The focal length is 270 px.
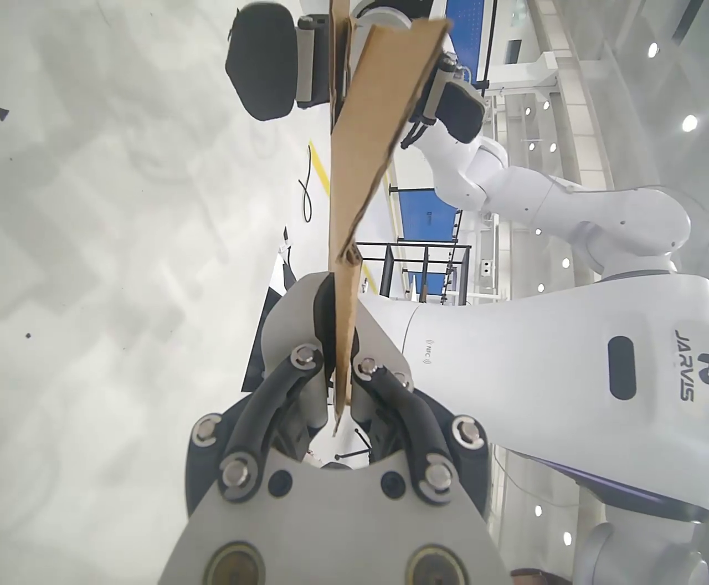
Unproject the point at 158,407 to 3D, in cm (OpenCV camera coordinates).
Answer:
(-16.4, 10.0, 23.4)

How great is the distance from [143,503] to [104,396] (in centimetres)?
11.3

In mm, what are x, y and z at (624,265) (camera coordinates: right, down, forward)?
(425, -47, 365)

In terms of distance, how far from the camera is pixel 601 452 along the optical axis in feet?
0.86

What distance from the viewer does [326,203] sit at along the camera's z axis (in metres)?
2.08

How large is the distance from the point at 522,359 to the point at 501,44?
624.7 cm

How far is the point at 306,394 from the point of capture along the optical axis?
86 mm

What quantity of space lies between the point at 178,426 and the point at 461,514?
0.29 metres

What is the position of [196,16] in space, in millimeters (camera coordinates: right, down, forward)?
(-135, -267, 227)

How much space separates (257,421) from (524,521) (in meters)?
5.54

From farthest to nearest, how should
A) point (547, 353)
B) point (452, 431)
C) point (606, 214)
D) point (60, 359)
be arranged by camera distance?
point (606, 214)
point (547, 353)
point (60, 359)
point (452, 431)

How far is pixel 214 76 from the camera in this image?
259mm

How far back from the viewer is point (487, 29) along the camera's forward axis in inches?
84.84

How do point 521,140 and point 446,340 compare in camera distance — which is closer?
point 446,340

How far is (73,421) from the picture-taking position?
6.65 inches

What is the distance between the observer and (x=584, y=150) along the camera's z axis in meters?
3.53

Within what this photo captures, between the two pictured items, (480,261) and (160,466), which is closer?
(160,466)

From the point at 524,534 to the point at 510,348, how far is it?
5.27 m

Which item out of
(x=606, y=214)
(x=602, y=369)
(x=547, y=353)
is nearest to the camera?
(x=602, y=369)

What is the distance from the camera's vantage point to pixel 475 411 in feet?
1.20

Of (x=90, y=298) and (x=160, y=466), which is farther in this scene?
(x=160, y=466)

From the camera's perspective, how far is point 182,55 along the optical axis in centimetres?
22.2
